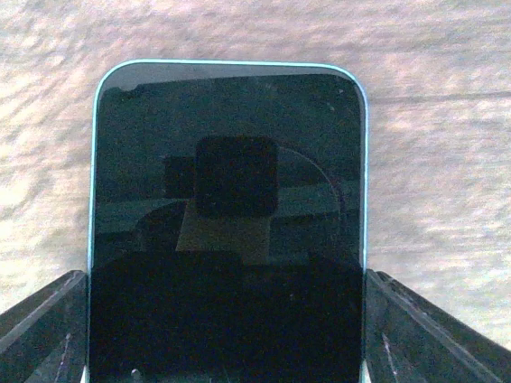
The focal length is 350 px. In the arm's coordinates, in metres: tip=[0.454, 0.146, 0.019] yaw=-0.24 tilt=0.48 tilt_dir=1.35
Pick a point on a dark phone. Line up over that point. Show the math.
Dark phone: pixel (236, 182)
Going straight down, the gripper lands at: (226, 293)
Offset right in the image ≈ 0.003 m
Offset up in the image ≈ 0.030 m
Image right, in the arm's axes = (cos(yaw), sin(yaw)) = (cos(-0.24), sin(-0.24)) = (0.971, -0.238)
Image up, in the arm's axes = (-sin(yaw), cos(yaw)) = (0.238, 0.971)
Move = offset right × image right + offset up × image up = 0.003 × (0.971, -0.238) + 0.030 × (0.238, 0.971) = (0.010, 0.028) m
Goal = tip + move = (0.454, 0.146) + (0.010, 0.028) = (0.464, 0.174) m
Distance to move = √(0.010² + 0.028²) = 0.030 m
Lined up already (within 0.02 m)? 0.030 ≥ 0.02, so no
